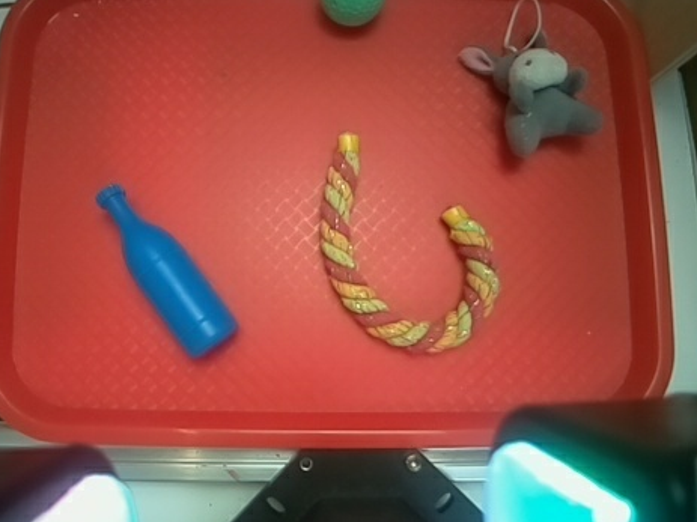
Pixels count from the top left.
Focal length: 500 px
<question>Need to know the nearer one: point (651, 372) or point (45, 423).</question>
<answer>Point (45, 423)</answer>
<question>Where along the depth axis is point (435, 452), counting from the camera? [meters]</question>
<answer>0.281m</answer>
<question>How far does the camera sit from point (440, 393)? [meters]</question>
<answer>0.287m</answer>
